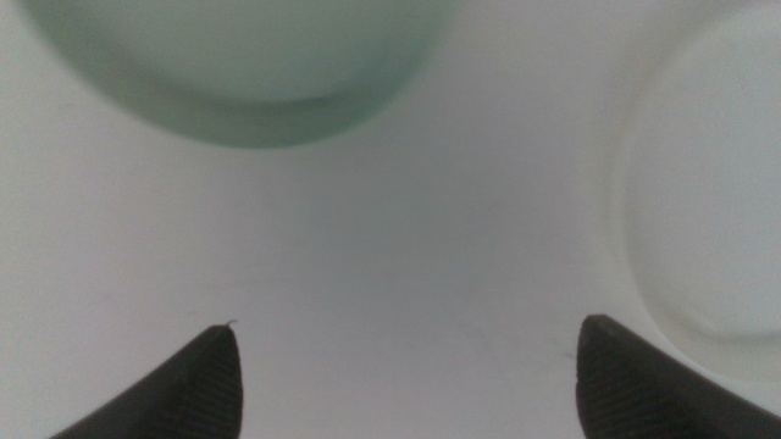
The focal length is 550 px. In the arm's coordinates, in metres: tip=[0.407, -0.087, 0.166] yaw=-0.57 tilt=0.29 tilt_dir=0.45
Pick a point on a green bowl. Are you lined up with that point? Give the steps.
Green bowl: at (245, 61)
Going straight down, the gripper lands at: (355, 242)
Error right in the image: about -0.043 m
Error up in the image: about 0.084 m
Image right, in the arm's axes = (cos(yaw), sin(yaw)) = (cos(-0.57), sin(-0.57)) = (0.842, -0.540)
Image up, in the arm's axes = (-sin(yaw), cos(yaw)) = (0.540, 0.842)
Move = error right * image right + error up * image up = -0.043 * (0.842, -0.540) + 0.084 * (0.540, 0.842) = (0.009, 0.094) m
New position = tip + move = (0.407, -0.087) + (0.009, 0.094) = (0.416, 0.007) m
Length of the move = sqrt(0.009^2 + 0.094^2) = 0.094 m
Lined up (within 0.02 m)? 0.094 >= 0.02, so no
